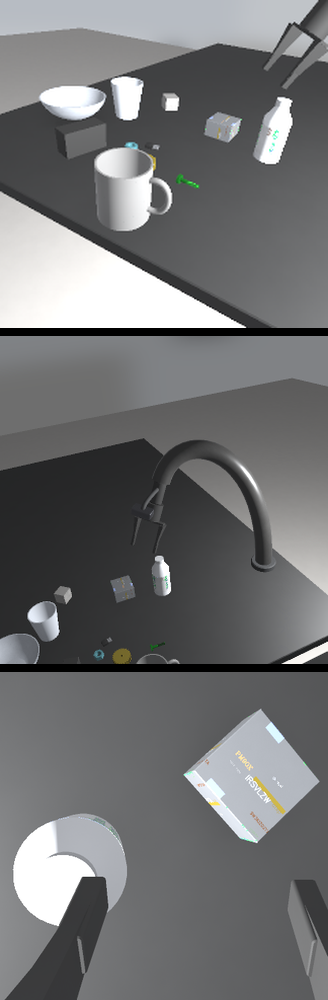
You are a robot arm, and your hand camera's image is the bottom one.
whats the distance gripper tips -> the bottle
6 cm
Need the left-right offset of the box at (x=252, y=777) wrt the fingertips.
right by 4 cm
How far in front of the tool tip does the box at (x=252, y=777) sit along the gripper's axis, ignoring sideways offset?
15 cm
